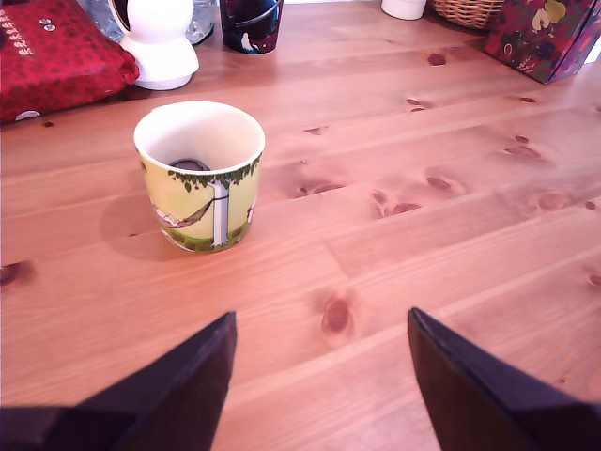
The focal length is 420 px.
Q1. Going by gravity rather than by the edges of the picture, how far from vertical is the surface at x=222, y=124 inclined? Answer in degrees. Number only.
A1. 17

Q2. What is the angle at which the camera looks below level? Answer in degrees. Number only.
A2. 45

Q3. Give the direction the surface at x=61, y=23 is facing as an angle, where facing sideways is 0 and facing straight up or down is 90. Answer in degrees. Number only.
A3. 85

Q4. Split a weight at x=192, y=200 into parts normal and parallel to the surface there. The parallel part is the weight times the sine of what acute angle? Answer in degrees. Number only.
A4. 86

